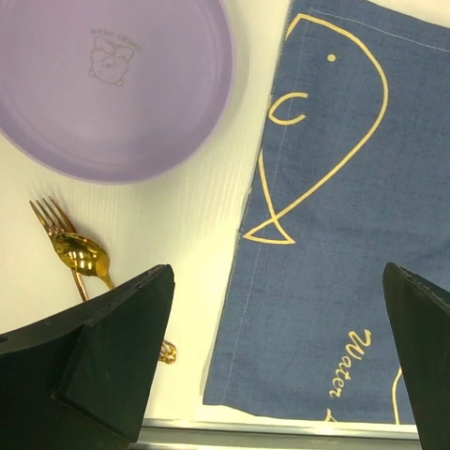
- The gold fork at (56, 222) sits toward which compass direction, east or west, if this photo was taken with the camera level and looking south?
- East.
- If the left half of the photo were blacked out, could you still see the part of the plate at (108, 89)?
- No.
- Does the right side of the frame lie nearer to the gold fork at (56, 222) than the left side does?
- No.
